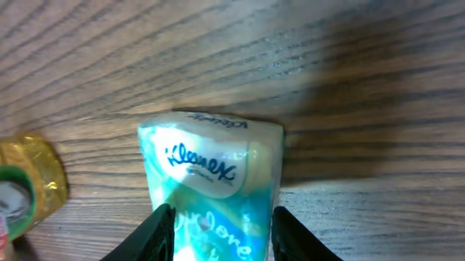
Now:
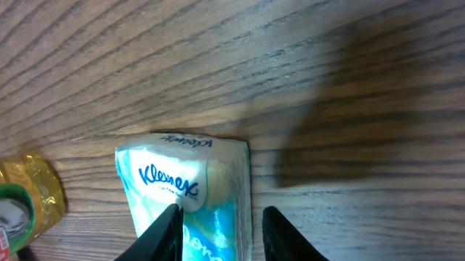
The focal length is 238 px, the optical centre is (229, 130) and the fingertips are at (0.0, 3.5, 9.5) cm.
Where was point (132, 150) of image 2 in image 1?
[159, 127]
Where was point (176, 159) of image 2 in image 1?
[211, 139]
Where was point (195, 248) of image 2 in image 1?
[220, 237]
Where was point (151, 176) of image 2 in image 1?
[179, 157]
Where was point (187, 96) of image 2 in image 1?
[213, 71]
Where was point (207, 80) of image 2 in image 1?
[237, 53]
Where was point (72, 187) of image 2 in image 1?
[76, 172]
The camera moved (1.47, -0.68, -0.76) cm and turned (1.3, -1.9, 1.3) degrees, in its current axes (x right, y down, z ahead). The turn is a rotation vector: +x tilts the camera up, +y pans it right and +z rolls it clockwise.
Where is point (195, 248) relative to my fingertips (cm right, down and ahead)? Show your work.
Match in image 1: (220, 237)
Lens distortion: small
Corrected for the turn = (220, 237) rotated by (-1.3, 1.9, -1.3) degrees = (230, 244)
Shift in x = 230 − 195 = 35 px
Pixels from centre = 230 − 229 = 1 px
Depth = (focal length × move right − pixels from centre × move ahead) / shift = (238 × 1.47 − 1 × (-0.76)) / 35 = (349.86 − (-0.76)) / 35 = 350.62 / 35 = 10.0 cm
Right of the camera = (x − centre x) × depth / focal length = (195 − 229) × 10.0 / 238 = -1.4 cm
Down from the camera = (y − centre y) × depth / focal length = (248 − 130) × 10.0 / 238 = 5.0 cm
From the fingertips = (right, down, depth) − fingertips = (-1.4, 5.0, 10.0) − (0.0, 3.5, 9.5) = (-1.4, 1.5, 0.5) cm
Would the fingertips close on that exact spot? maybe
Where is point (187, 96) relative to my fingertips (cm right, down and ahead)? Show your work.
Match in image 1: (213, 71)
Lens distortion: small
Corrected for the turn = (213, 71) rotated by (-1.3, 1.9, -1.3) degrees = (220, 77)
Shift in x = 220 − 187 = 33 px
Pixels from centre = 220 − 229 = -9 px
Depth = (focal length × move right − pixels from centre × move ahead) / shift = (238 × 1.47 − (-9) × (-0.76)) / 33 = (349.86 − 6.84) / 33 = 343.02 / 33 = 10.4 cm
Right of the camera = (x − centre x) × depth / focal length = (187 − 229) × 10.4 / 238 = -1.8 cm
Down from the camera = (y − centre y) × depth / focal length = (96 − 130) × 10.4 / 238 = -1.5 cm
From the fingertips = (right, down, depth) − fingertips = (-1.8, -1.5, 10.4) − (0.0, 3.5, 9.5) = (-1.8, -5.0, 0.9) cm
Would the fingertips close on that exact spot? no
